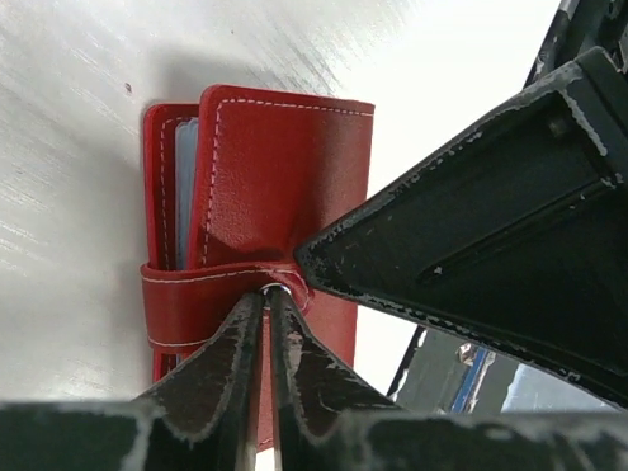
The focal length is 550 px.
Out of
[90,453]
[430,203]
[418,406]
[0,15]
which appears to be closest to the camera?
[90,453]

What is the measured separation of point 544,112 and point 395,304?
0.180ft

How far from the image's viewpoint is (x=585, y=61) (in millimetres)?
105

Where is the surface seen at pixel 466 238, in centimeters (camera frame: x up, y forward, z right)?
(-0.1, 12.9, 3.5)

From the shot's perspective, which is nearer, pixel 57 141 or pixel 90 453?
pixel 90 453

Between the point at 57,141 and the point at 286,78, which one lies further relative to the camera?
the point at 286,78

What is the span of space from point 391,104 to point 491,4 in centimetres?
7.8

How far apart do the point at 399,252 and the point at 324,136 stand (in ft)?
0.134

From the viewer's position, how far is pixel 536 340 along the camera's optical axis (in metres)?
0.123

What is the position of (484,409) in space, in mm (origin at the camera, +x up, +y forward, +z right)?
(-97, 316, 94)

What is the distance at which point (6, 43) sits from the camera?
109 mm

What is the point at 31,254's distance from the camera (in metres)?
0.122

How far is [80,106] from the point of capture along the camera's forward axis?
123mm

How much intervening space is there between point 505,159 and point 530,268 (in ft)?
0.080

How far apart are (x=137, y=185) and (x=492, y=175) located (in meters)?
0.086

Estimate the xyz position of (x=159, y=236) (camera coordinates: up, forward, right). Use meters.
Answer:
(0.000, 0.139, -0.040)

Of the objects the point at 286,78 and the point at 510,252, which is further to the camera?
the point at 286,78

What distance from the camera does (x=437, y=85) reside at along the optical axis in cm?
22.4

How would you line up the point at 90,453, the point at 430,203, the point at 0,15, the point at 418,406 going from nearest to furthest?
1. the point at 90,453
2. the point at 0,15
3. the point at 430,203
4. the point at 418,406

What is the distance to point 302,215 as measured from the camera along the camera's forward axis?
15.7 cm

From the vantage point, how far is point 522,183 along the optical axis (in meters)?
0.123

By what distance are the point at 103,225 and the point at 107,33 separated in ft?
0.151

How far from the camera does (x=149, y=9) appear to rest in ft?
0.428
